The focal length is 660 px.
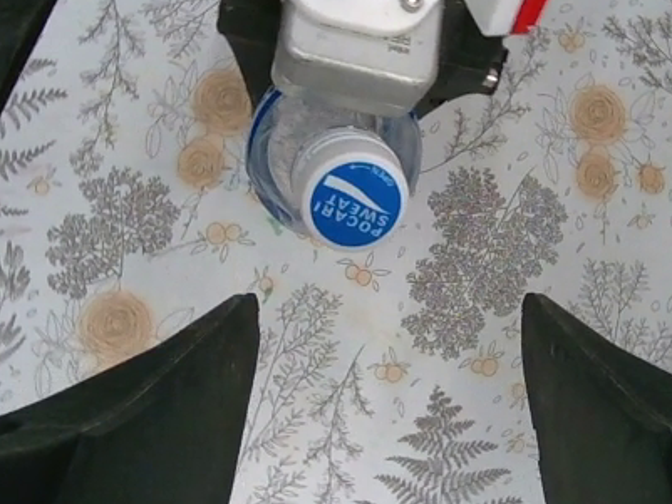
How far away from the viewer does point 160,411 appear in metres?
0.092

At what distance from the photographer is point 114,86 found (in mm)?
397

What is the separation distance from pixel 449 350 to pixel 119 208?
21.4 centimetres

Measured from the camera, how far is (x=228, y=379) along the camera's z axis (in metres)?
0.128

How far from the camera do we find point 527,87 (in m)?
0.414

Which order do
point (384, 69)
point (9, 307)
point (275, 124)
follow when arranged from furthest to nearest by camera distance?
1. point (9, 307)
2. point (275, 124)
3. point (384, 69)

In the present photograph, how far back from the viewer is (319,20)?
16.3 centimetres

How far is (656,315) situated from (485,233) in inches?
4.98

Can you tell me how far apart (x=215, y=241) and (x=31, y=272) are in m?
0.104

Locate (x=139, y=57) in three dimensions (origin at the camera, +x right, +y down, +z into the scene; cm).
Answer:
(-11.6, -11.6, 39.9)

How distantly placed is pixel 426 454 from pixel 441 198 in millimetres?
157

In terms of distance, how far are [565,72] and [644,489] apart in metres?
0.388

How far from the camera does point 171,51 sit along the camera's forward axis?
40.0cm

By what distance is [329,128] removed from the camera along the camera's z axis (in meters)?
0.193

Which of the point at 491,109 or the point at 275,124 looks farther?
the point at 491,109

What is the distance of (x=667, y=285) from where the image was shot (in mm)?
415

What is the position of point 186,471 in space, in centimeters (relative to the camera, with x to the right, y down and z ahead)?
(-2.3, 3.3, 10.4)

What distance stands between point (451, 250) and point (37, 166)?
0.816 feet

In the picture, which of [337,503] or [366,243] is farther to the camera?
[337,503]

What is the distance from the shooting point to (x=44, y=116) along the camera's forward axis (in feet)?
1.293

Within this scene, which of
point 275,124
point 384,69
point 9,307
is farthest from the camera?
point 9,307

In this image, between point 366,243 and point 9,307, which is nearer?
point 366,243

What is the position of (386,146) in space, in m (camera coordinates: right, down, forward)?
(0.014, -0.030, 0.183)
